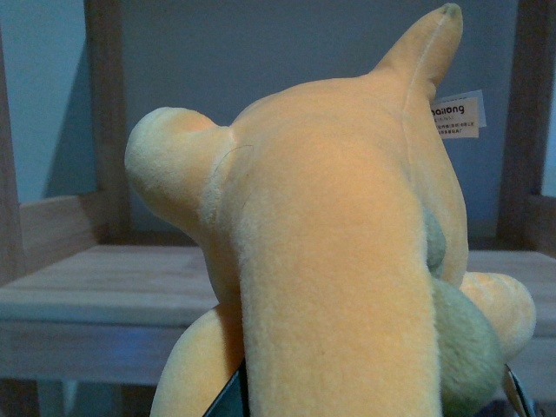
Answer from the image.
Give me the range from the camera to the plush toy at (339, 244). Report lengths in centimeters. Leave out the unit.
6

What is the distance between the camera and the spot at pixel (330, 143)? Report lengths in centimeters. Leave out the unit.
8

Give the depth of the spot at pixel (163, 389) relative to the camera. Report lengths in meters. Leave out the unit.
0.10

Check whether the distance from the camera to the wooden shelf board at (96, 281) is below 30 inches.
Yes.

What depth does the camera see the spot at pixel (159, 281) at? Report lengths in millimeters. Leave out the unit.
354

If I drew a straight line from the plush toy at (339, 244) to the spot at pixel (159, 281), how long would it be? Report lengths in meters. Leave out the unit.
0.33

